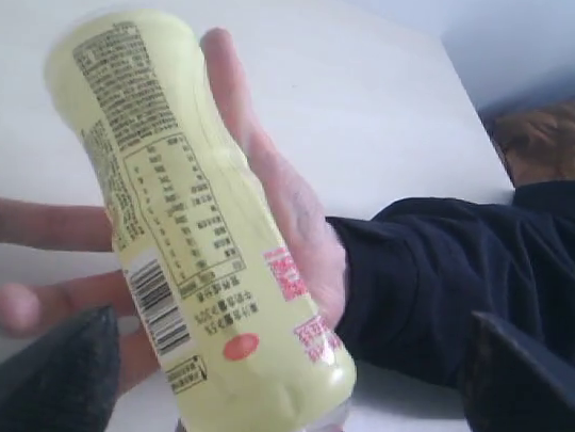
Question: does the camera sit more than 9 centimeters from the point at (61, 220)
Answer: yes

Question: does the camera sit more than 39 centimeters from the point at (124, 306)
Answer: no

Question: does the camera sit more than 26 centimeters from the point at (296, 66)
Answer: yes

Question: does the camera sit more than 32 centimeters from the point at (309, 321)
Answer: no

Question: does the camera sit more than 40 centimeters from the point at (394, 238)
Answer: no

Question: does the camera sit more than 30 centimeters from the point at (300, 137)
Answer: yes

